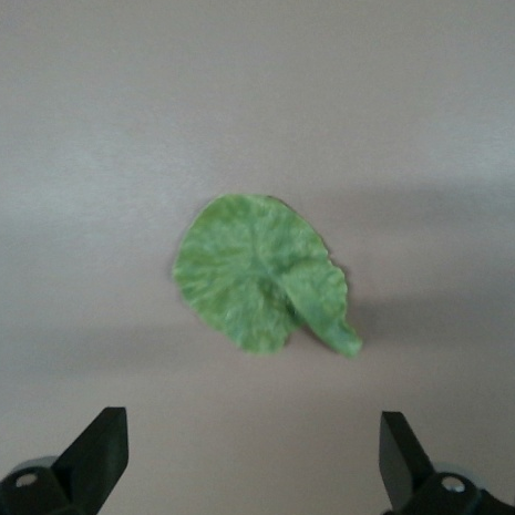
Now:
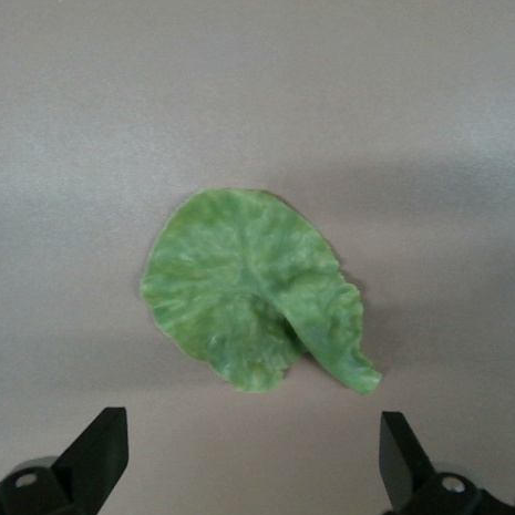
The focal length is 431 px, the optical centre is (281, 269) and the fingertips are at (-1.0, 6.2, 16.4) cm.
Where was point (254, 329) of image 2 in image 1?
[262, 304]
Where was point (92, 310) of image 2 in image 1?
[133, 290]
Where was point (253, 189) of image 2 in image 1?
[261, 195]
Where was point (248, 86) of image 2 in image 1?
[257, 116]
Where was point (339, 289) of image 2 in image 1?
[328, 272]
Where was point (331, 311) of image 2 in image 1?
[322, 289]
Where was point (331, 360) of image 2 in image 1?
[322, 328]
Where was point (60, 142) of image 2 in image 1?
[111, 158]
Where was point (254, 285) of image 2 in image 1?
[261, 269]
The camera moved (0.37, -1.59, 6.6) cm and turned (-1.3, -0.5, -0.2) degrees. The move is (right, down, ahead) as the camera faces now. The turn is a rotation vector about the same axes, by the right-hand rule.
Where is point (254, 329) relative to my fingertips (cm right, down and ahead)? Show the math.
Match in image 1: (262, 304)
Lens distortion: small
Corrected for the turn = (262, 304) rotated by (1.3, 0.5, 0.2) degrees = (266, 294)
Shift in y = 294 - 329 = -35 px
Pixels from centre = 294 - 269 = 25 px
Depth = (focal length × move down - pixels from centre × move ahead) / shift = (431 × (-1.59) - 25 × 6.6) / (-35) = (-685.29 - 165) / (-35) = -850.29 / (-35) = 24.3 cm
Right of the camera = (x - centre x) × depth / focal length = (254 - 281) × 24.3 / 431 = -1.5 cm
Down from the camera = (y - centre y) × depth / focal length = (329 - 269) × 24.3 / 431 = 3.4 cm
Offset = (right, down, depth) - fingertips = (-1.5, 3.4, 24.3) - (-1.0, 6.2, 16.4) = (-0.5, -2.8, 7.9) cm
Would closing now pinch that exact spot? no
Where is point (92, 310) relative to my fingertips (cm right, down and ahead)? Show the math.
Match in image 1: (133, 290)
Lens distortion: small
Corrected for the turn = (133, 290) rotated by (1.3, 0.5, 0.2) degrees = (137, 280)
Shift in x = 137 - 92 = 45 px
Pixels from centre = 137 - 281 = -144 px
Depth = (focal length × move right - pixels from centre × move ahead) / shift = (431 × 0.37 - (-144) × 6.6) / 45 = (159.47 - (-950.4)) / 45 = 1109.87 / 45 = 24.7 cm
Right of the camera = (x - centre x) × depth / focal length = (92 - 281) × 24.7 / 431 = -10.8 cm
Down from the camera = (y - centre y) × depth / focal length = (310 - 269) × 24.7 / 431 = 2.3 cm
Offset = (right, down, depth) - fingertips = (-10.8, 2.3, 24.7) - (-1.0, 6.2, 16.4) = (-9.8, -3.9, 8.3) cm
Would closing now pinch that exact spot? no
